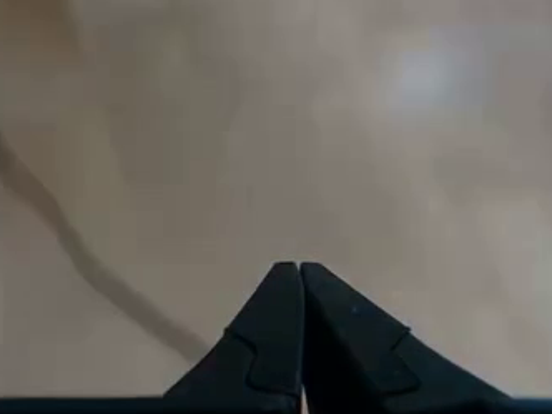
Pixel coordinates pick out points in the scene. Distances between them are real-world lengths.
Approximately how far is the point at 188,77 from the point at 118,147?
45 millimetres

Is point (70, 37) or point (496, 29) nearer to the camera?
point (70, 37)

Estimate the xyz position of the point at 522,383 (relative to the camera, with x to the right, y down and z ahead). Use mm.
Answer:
(88, 63, 199)

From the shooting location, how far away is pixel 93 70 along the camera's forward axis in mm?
207

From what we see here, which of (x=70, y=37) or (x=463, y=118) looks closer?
(x=70, y=37)

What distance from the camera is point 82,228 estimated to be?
6.94 inches

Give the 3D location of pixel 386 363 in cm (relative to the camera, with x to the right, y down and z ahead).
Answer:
(1.3, 1.9, 6.7)

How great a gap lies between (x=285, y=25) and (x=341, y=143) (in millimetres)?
67

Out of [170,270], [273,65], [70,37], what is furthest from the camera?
[273,65]

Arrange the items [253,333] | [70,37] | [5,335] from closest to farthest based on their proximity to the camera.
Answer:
[253,333]
[5,335]
[70,37]

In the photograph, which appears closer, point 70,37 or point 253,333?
point 253,333

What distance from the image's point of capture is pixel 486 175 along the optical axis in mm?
243

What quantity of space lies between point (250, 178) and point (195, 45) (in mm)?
67

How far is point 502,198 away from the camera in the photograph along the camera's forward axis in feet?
0.784

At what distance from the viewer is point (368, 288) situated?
0.198 metres

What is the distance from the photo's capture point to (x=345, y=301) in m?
0.087

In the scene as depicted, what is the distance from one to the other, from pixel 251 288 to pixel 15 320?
7.5cm

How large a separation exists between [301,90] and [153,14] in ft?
0.237

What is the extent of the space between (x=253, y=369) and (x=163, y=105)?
0.162 metres

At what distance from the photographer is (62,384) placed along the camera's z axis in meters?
0.153

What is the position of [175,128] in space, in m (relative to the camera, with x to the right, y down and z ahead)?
(-0.039, -0.030, 0.206)

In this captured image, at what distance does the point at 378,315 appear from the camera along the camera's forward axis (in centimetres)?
8.2

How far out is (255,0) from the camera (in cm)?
25.3
